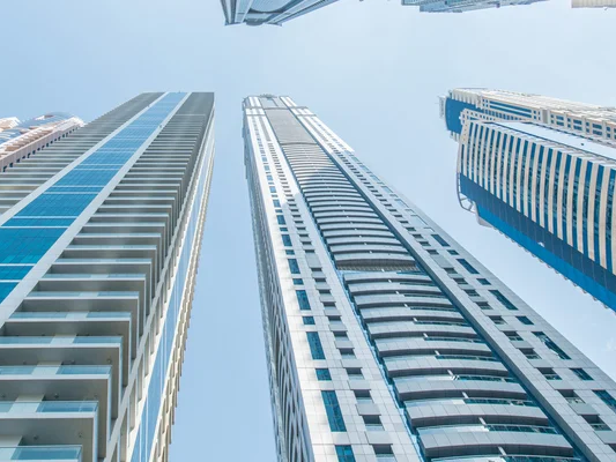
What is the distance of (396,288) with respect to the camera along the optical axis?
6627 cm

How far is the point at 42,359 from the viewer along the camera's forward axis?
31987 millimetres

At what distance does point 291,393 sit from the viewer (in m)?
55.8

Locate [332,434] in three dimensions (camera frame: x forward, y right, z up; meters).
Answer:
(40.44, 2.09, -17.63)

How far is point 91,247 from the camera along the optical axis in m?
51.1

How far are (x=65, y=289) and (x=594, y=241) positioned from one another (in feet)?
227

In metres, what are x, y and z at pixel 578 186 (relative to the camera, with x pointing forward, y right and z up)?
(71.67, 41.03, 6.74)

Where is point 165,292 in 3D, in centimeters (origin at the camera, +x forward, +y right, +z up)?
(6102, -1863, -812)

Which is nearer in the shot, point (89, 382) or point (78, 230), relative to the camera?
point (89, 382)

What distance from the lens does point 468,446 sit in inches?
1571

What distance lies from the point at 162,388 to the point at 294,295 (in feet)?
66.3

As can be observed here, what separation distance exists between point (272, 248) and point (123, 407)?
45716 mm

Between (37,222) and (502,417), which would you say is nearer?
(502,417)

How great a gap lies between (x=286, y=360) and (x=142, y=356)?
2222 cm

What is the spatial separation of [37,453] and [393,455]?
2698cm

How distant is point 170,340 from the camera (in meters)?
64.0

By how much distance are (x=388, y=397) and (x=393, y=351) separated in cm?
743

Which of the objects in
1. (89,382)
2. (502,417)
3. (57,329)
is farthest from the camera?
(502,417)

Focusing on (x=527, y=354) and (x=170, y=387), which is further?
(x=170, y=387)

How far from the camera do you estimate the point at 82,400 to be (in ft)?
93.5

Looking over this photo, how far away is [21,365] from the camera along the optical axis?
104 ft

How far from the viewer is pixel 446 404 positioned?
147ft

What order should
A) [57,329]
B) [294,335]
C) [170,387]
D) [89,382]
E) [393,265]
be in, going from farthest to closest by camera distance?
1. [393,265]
2. [170,387]
3. [294,335]
4. [57,329]
5. [89,382]
